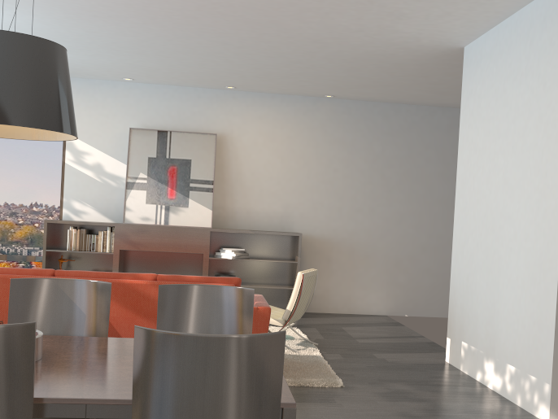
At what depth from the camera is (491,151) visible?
6.29 m

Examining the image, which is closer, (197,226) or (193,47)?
(193,47)

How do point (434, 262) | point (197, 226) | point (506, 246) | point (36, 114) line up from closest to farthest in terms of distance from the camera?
point (36, 114) < point (506, 246) < point (197, 226) < point (434, 262)

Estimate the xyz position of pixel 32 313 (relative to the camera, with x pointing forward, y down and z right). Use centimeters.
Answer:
(357, 51, -121)

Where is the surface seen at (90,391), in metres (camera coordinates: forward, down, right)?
(2.41, 0.61, -0.63)

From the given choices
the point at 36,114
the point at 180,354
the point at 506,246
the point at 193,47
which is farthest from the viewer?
the point at 193,47

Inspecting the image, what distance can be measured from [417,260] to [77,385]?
864 cm

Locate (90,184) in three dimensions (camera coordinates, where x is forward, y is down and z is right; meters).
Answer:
(10.26, -0.35, -2.64)

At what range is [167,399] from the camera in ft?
7.13

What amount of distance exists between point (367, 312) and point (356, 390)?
4992 millimetres

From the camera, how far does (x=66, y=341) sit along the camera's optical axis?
131 inches

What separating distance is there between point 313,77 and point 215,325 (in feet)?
19.6

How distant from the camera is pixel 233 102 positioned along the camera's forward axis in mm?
10455

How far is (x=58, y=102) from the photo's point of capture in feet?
9.16

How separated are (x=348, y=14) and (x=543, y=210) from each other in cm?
244

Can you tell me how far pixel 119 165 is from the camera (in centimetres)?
1030

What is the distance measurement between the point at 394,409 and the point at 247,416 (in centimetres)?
317

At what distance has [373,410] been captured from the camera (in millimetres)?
5078

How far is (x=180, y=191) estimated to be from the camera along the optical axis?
33.1 ft

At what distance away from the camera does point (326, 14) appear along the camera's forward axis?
6383 millimetres

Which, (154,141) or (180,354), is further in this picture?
(154,141)

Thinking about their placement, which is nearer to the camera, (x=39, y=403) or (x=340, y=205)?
(x=39, y=403)

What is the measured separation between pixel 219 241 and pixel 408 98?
3.35 m
